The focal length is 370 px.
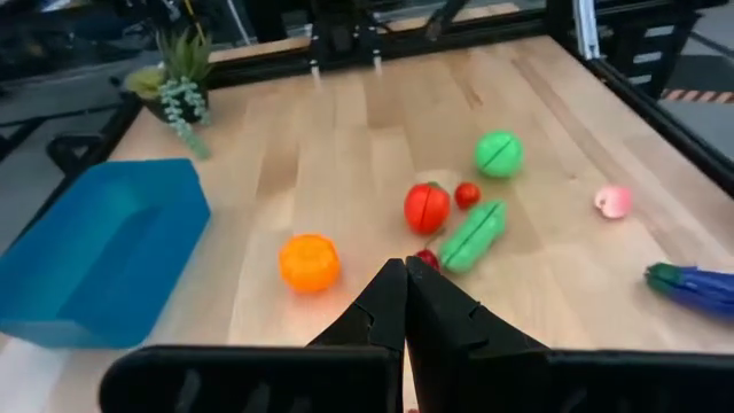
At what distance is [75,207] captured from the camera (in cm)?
36.9

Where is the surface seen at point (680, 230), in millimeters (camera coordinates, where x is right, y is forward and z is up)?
(274, 324, -17)

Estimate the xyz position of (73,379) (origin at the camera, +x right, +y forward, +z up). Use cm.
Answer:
(-24.3, 30.2, -13.8)

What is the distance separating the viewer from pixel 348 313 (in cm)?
7.1

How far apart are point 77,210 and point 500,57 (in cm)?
60.1

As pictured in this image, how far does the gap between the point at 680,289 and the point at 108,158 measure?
677mm

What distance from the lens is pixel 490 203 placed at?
0.339 m

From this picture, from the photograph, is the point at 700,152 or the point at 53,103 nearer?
the point at 700,152

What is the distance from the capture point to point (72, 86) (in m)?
2.985

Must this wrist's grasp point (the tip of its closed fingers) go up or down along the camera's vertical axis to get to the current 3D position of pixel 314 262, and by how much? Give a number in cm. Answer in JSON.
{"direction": "down", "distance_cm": 2.4}

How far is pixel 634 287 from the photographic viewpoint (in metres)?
0.292

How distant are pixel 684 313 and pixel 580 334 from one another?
0.079 m

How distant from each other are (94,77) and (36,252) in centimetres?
356.1

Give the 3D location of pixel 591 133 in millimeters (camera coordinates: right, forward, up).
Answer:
(259, 432, 90)

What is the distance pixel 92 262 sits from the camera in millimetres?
389

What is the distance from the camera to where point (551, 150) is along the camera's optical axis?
419mm

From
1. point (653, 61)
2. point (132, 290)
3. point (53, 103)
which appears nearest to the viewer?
point (132, 290)

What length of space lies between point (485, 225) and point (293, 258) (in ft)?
0.549

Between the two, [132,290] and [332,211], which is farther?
[332,211]

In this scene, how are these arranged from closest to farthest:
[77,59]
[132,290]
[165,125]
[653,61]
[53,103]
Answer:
[132,290]
[165,125]
[653,61]
[53,103]
[77,59]

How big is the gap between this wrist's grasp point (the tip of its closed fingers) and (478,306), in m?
0.038

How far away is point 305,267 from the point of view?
0.306 m

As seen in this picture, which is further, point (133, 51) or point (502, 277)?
point (133, 51)

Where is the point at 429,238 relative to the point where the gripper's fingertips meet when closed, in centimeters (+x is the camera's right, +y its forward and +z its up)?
(4.6, 24.6, -0.7)

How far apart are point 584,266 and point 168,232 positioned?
36.9cm

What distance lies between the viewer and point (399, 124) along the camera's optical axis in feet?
1.629

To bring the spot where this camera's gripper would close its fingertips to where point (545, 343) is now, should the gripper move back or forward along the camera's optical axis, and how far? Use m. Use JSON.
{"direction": "forward", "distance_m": 0.162}
